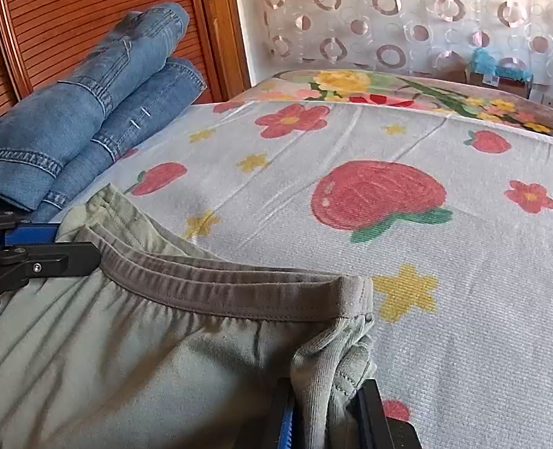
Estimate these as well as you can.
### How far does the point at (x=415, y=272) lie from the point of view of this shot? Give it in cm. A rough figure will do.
Depth: 17cm.

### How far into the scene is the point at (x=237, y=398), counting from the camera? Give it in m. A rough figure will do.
The point at (x=237, y=398) sits about 0.13m away.

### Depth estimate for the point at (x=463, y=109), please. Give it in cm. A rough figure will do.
It's 113cm away.

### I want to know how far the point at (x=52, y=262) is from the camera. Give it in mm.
That's 188mm.

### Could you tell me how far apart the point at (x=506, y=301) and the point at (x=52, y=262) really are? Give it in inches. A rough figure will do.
9in or so.

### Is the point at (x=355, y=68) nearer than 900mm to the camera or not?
No

